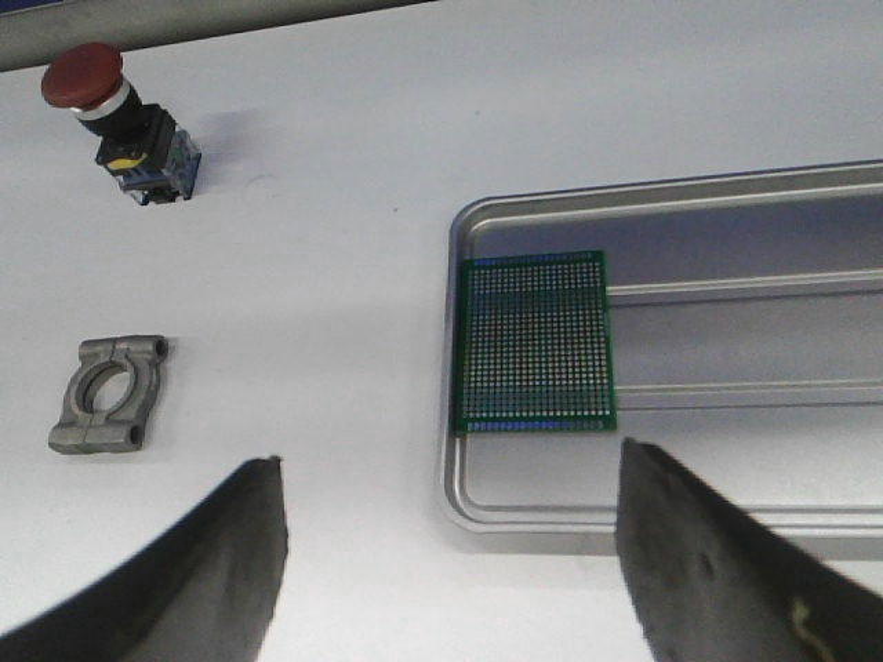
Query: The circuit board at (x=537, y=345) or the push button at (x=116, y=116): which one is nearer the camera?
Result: The circuit board
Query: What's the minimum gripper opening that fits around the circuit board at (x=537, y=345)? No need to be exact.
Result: About 0.06 m
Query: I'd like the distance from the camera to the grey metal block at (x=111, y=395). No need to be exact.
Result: About 0.30 m
